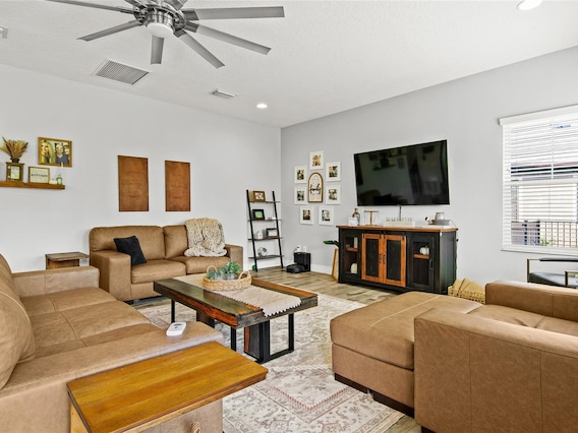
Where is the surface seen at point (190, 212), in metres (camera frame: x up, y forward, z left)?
(0.06, 5.73, 1.62)

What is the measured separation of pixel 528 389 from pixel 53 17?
13.7 ft

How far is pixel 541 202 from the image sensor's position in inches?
147

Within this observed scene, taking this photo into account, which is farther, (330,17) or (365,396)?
(330,17)

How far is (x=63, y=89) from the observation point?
452 cm

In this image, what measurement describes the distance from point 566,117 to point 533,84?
0.51 metres

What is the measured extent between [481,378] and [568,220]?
315cm

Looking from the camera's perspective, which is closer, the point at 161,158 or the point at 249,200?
the point at 161,158

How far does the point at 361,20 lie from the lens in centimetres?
299

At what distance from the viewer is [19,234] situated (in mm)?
4206

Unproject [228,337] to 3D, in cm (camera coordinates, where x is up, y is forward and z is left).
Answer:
(-107, 303, 53)

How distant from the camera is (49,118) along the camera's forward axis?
442 cm

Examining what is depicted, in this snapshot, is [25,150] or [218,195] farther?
[218,195]

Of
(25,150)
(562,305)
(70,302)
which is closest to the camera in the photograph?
(562,305)

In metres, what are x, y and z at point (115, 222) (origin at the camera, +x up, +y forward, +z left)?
(-0.08, 4.95, 2.45)

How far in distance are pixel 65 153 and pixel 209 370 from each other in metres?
4.38

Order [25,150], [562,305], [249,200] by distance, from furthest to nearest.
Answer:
1. [249,200]
2. [25,150]
3. [562,305]

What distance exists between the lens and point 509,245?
13.0 feet

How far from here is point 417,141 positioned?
4.80m

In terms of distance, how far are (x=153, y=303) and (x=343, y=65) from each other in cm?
362

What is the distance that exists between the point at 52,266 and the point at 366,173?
14.4 feet

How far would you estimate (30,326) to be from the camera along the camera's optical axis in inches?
58.9

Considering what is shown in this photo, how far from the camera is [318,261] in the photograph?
20.6ft
